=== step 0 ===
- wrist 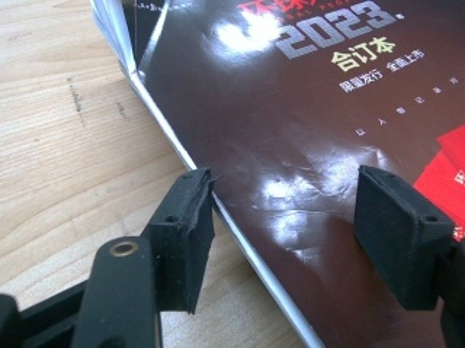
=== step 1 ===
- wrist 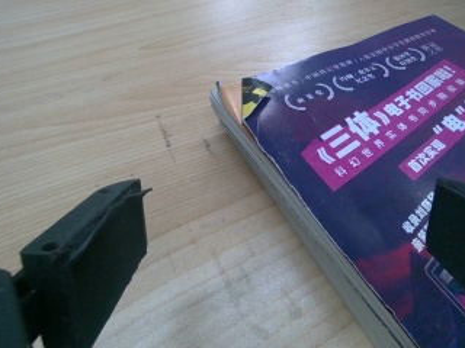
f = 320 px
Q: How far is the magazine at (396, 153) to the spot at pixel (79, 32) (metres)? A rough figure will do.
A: 0.26 m
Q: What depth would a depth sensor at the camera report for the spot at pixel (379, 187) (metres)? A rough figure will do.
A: 0.13 m
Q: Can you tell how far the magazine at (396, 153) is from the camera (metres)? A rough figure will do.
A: 0.15 m
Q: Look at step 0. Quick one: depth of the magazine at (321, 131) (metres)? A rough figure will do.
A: 0.12 m
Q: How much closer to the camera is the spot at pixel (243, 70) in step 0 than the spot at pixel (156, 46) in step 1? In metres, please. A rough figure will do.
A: 0.10 m
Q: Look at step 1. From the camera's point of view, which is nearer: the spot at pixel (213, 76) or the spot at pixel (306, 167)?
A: The spot at pixel (306, 167)
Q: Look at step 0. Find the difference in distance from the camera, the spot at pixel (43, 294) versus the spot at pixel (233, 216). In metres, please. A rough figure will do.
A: 0.03 m
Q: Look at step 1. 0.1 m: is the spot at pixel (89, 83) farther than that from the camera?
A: Yes
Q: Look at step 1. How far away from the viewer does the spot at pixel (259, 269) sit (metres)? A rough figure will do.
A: 0.14 m
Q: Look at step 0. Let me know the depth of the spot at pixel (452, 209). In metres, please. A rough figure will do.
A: 0.09 m
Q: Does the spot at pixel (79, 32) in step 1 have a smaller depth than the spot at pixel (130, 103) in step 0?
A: No
